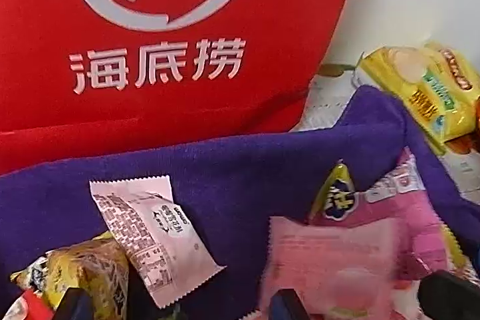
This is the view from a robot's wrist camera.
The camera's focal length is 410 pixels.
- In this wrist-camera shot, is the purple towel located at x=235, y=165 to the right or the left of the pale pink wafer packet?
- right
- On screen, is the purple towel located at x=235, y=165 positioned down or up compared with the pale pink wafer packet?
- up
